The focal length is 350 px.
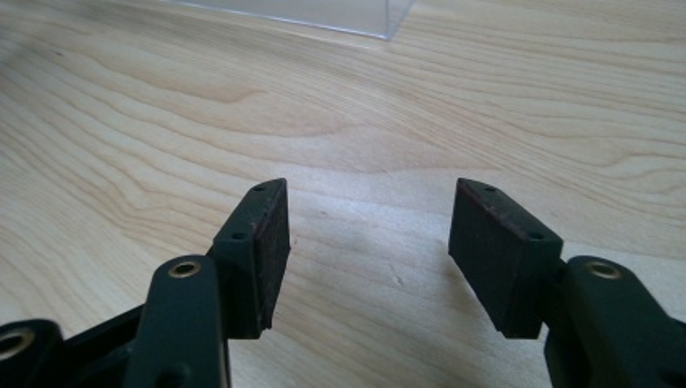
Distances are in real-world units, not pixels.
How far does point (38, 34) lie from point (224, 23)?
126 millimetres

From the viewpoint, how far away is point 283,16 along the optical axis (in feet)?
0.619

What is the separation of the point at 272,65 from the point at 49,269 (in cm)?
12.8

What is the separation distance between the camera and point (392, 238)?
4.79 inches

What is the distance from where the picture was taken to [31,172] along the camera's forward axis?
16.2 cm

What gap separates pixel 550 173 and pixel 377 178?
6.2cm

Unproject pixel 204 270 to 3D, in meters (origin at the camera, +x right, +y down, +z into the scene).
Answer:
(-0.026, 0.015, 0.067)

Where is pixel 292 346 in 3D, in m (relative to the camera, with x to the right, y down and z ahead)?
(-0.016, 0.047, 0.108)

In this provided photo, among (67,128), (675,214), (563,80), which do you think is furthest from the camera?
(67,128)

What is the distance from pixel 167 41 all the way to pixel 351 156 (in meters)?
0.137

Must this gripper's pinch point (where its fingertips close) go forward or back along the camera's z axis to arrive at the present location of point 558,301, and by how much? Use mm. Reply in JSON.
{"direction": "back", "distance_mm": 46}

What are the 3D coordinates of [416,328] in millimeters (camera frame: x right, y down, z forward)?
(22, 41, 106)

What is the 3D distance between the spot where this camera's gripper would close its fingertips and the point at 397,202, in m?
0.020

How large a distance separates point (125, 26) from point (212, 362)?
235mm

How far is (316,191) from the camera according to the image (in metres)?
0.135

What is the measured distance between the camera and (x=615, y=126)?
0.132 m

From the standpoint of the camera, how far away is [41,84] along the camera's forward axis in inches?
7.67

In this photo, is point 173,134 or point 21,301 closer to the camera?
point 21,301

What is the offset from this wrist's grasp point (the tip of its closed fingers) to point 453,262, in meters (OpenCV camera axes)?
(0.027, 0.016, 0.002)

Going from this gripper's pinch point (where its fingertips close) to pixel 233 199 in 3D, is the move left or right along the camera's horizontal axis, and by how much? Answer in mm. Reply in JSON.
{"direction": "left", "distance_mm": 52}

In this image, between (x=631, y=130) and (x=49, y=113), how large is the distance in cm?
26.6

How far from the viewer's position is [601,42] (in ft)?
0.502

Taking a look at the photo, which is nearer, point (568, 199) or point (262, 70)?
point (568, 199)

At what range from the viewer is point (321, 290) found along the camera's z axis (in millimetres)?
116

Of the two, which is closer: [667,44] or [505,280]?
[505,280]

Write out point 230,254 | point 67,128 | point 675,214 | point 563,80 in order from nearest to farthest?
point 230,254
point 675,214
point 563,80
point 67,128

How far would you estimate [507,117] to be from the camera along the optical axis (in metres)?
0.141
